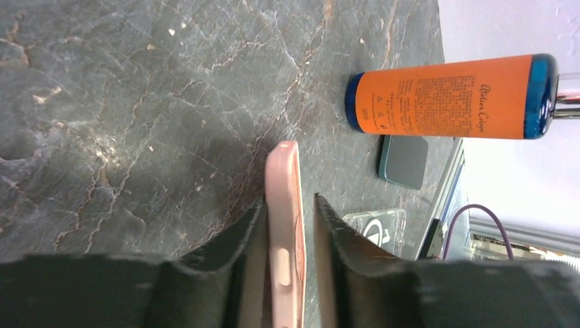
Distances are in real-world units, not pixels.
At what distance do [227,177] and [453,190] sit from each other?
568 millimetres

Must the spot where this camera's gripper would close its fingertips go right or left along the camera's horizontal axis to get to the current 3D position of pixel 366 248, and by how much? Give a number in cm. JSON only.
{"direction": "right", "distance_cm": 2.2}

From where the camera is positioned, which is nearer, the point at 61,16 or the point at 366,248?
the point at 366,248

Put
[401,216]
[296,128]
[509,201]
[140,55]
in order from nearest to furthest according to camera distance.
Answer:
1. [140,55]
2. [296,128]
3. [401,216]
4. [509,201]

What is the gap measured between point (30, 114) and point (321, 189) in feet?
0.610

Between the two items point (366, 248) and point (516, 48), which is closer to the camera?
point (366, 248)

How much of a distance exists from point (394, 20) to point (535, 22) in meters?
0.247

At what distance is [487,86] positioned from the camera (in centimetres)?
18.8

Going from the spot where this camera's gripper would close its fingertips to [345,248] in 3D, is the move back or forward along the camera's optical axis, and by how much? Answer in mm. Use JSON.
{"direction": "back", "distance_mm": 68}

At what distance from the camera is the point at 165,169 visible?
0.467 ft

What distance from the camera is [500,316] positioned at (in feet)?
0.100

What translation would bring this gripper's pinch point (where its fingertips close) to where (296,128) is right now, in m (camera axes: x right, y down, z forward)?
(0.003, -0.045, 0.064)

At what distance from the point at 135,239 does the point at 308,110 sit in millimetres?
142

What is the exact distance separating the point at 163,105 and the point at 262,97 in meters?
0.064

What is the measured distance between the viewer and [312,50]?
21.8cm

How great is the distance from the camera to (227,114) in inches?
6.56

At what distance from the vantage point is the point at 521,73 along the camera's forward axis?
17.9 cm

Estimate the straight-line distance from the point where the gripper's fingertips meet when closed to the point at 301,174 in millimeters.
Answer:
75

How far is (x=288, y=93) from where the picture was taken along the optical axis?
202mm

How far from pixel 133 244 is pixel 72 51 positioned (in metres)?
0.084

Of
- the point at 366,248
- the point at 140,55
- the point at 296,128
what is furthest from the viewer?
the point at 296,128

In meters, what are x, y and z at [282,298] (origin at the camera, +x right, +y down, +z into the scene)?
(-0.006, 0.069, 0.151)

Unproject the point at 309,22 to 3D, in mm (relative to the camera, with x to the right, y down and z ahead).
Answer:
(11, -103, 212)

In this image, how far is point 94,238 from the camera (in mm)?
122

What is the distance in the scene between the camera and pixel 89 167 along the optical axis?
0.119 m

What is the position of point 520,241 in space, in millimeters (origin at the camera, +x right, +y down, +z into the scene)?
(548, 187, 709)

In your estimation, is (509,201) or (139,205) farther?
(509,201)
